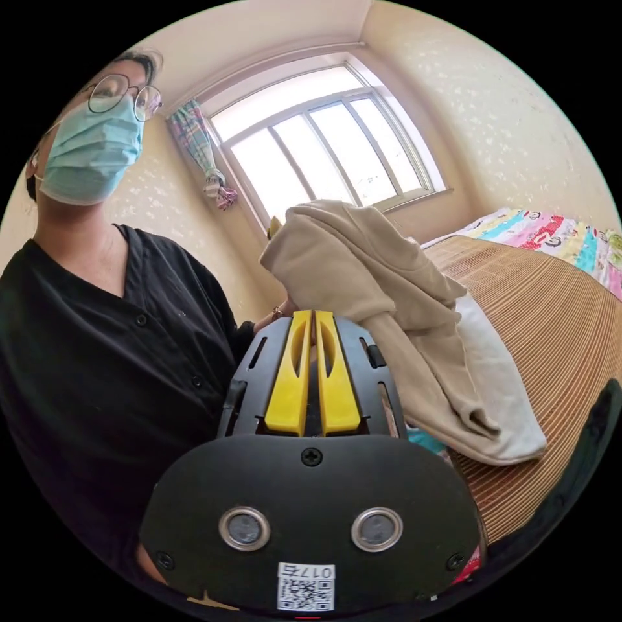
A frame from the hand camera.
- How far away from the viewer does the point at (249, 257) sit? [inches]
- Looks like 71.3 in.
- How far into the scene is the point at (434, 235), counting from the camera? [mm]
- The depth is 1544 mm.
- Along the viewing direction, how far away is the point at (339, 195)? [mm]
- Maybe 1688 mm.
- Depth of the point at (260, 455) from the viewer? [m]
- About 0.043 m from the camera.
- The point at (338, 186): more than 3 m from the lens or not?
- No
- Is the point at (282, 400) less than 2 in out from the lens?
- No
